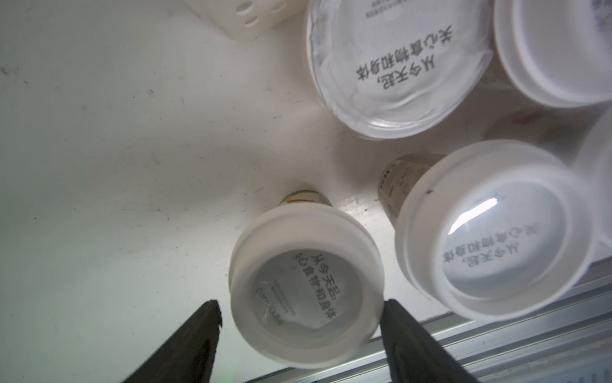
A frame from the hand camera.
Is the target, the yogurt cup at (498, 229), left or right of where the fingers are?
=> right
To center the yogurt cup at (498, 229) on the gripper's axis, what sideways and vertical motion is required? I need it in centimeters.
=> right by 8.4 centimeters and up by 3.2 centimeters
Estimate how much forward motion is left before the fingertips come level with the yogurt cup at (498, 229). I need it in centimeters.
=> roughly 1.2 centimeters
